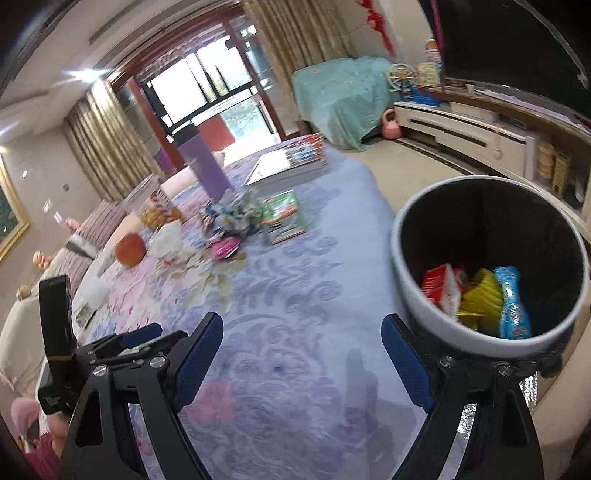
the spot at (202, 76) vs the spot at (271, 363) nearer camera - The spot at (271, 363)
measured depth of the spot at (299, 73) - 174.7 centimetres
the spot at (424, 177) depth - 105.6 centimetres
the spot at (277, 140) range from camera - 262.8 centimetres
camera depth of the spot at (192, 237) - 39.0 centimetres
est. distance the spot at (192, 237) to the spot at (424, 177) - 117.5 centimetres
